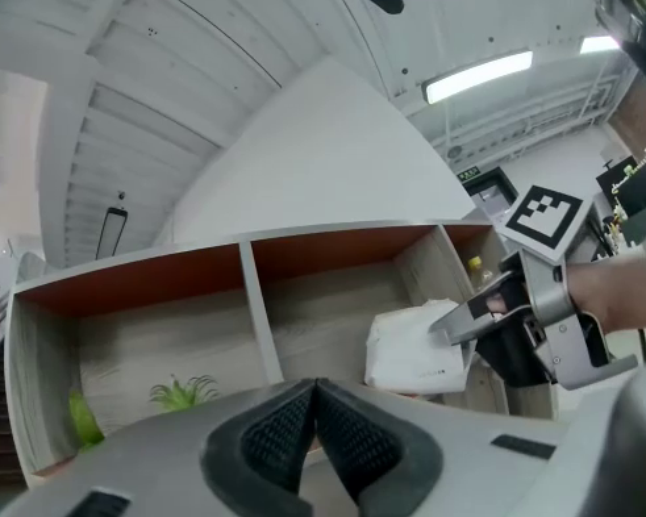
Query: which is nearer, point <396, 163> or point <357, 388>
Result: Point <357, 388>.
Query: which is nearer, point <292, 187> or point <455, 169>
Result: Point <292, 187>.
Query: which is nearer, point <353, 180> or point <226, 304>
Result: Point <226, 304>.
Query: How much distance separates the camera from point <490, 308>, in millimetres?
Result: 136 mm.
